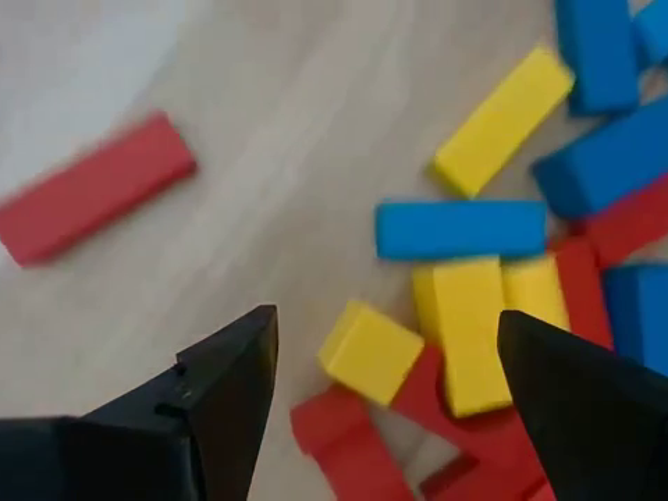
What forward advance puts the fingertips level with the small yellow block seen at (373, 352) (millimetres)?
55 millimetres
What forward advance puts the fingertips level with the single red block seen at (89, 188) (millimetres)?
70 millimetres
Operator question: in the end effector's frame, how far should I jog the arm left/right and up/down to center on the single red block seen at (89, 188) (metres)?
left: 0.108 metres, up: 0.022 metres
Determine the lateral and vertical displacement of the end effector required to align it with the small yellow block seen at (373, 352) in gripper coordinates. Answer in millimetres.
left: 1 millimetre and down: 40 millimetres
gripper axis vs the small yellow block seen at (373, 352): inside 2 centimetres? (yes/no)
no
